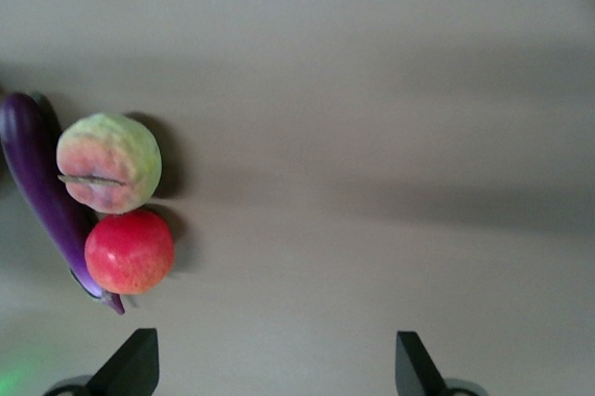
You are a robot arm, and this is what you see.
Should someone behind the camera, looking the same way, grab the peach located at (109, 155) with their right or left hand to avoid reaching across their body?

left

Relative to the peach, is the camera's pointing error a rightward one?

yes

